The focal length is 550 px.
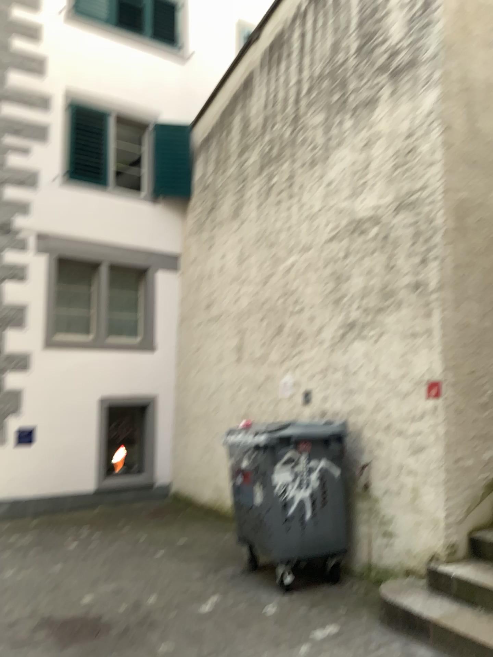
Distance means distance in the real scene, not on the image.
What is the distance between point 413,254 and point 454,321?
647 mm

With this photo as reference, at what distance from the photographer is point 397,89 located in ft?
15.4

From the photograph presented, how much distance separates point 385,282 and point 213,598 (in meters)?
2.87

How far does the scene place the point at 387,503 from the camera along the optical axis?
4316mm

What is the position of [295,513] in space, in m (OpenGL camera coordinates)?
(0.38, -1.49, -4.41)

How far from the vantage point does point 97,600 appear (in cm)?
445

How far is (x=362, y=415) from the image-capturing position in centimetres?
473

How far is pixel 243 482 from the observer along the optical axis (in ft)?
16.0

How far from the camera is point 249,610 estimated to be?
159 inches

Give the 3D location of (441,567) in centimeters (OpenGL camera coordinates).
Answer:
(132, -164, -376)

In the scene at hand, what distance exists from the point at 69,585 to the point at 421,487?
314cm

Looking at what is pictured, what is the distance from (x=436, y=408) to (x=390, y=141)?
2312 millimetres

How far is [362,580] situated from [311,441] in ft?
3.75

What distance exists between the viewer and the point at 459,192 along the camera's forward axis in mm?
4207

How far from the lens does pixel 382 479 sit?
4406 mm

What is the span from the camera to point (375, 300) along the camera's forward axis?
15.4ft

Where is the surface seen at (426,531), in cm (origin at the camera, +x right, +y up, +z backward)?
(128, -147, -396)
